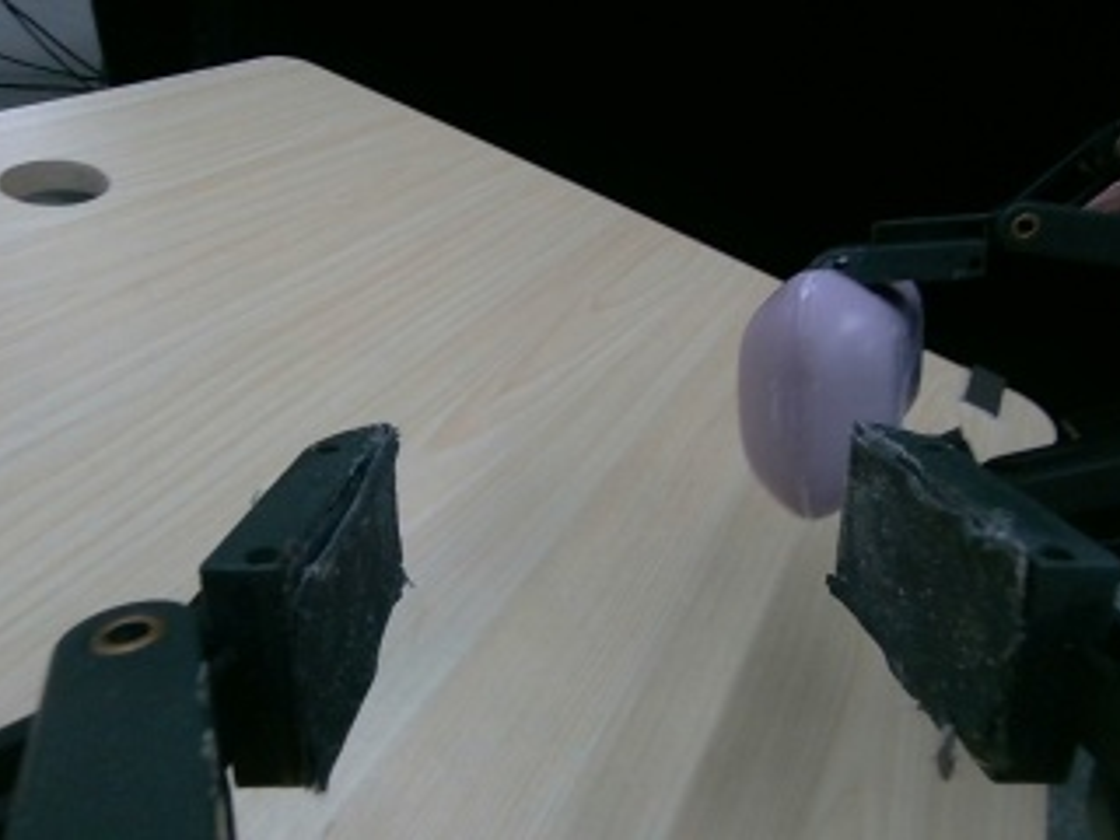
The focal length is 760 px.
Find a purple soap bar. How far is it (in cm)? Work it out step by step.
Pixel: (834, 337)
Opposite edges: (802, 516), (845, 278)
Size in pixels = sqrt((845 - 802)**2 + (516 - 278)**2) = 242 px
Real size ~ 4.9 cm
Distance from the camera = focal length * real size / size in pixels = 760 * 4.9 / 242 = 15.4 cm
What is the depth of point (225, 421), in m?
0.30
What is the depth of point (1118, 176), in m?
0.15
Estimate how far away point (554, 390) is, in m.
0.36
